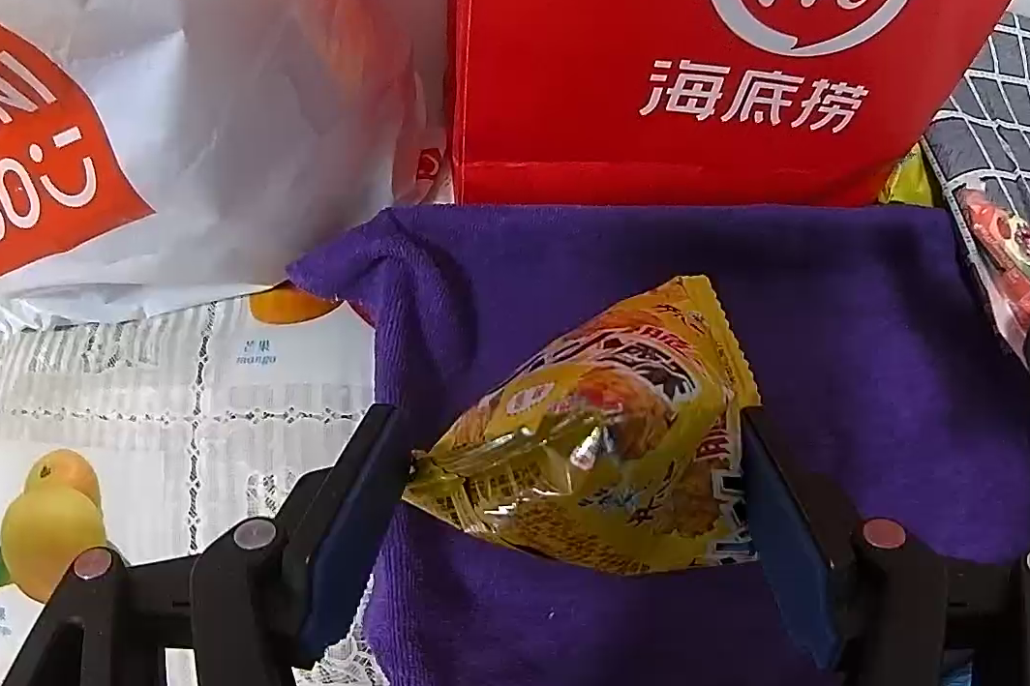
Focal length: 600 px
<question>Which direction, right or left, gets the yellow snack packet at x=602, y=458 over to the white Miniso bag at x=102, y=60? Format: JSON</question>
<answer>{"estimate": "left"}</answer>
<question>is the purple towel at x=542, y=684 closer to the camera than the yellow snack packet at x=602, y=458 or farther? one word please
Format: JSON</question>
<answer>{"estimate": "farther"}</answer>
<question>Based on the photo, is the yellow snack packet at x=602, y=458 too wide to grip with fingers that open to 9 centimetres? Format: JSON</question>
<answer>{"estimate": false}</answer>
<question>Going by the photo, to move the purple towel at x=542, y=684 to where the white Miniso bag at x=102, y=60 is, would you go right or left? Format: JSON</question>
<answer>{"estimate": "left"}</answer>
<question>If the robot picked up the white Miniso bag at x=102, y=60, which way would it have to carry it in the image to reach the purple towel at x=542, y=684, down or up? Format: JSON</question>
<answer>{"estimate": "down"}</answer>
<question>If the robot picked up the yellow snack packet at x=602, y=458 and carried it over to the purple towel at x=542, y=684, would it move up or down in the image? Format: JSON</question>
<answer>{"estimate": "down"}</answer>
